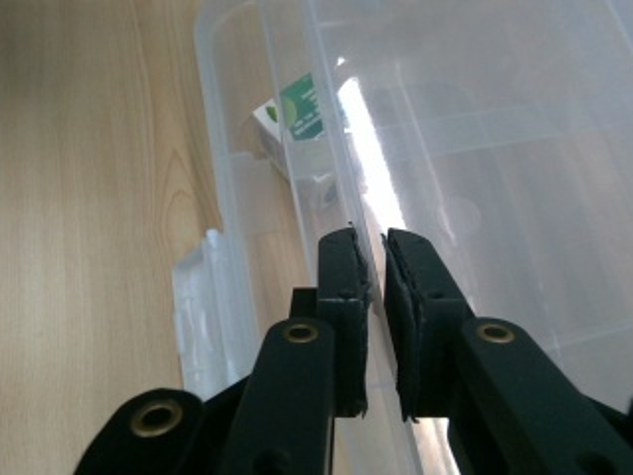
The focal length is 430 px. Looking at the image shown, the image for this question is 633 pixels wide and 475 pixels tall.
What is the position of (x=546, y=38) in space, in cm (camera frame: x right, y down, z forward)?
(11.1, -9.6, 20.1)

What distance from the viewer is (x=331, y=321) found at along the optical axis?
0.258 ft

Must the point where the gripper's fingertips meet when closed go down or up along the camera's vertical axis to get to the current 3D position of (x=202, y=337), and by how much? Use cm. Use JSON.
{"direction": "down", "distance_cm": 4.0}

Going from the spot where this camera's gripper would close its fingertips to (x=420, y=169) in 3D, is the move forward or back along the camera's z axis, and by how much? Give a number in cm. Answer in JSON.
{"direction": "forward", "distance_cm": 8.4}

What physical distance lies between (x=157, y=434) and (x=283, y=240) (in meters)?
0.223

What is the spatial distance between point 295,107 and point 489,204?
0.128 m

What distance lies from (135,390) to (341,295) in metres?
0.212

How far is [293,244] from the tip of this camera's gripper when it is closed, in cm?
16.7

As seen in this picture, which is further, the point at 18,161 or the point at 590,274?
the point at 18,161

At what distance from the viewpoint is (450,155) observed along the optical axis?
0.647 feet

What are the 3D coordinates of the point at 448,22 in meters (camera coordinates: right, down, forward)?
(0.062, -0.102, 0.200)

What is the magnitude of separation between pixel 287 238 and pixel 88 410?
14.8cm

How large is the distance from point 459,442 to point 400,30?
0.604ft

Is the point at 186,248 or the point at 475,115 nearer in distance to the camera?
the point at 475,115

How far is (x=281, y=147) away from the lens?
257 millimetres

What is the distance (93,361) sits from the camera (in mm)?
250

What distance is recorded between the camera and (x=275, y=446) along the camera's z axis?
50 millimetres

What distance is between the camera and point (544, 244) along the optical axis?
0.638ft

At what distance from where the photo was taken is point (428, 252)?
0.306 feet

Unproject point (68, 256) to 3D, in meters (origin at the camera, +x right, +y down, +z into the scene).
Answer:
(-0.152, 0.012, 0.269)

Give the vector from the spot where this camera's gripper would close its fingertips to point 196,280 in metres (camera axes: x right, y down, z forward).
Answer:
(-0.069, 0.013, 0.092)

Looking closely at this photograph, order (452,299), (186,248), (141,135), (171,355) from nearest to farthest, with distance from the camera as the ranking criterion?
(452,299) < (171,355) < (186,248) < (141,135)

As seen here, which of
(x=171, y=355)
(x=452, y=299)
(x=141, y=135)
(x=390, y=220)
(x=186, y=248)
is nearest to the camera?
(x=452, y=299)

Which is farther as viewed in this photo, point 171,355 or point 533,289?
point 171,355

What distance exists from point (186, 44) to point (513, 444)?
34.3 centimetres

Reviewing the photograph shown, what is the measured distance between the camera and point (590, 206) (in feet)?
0.638

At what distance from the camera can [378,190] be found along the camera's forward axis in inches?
7.51
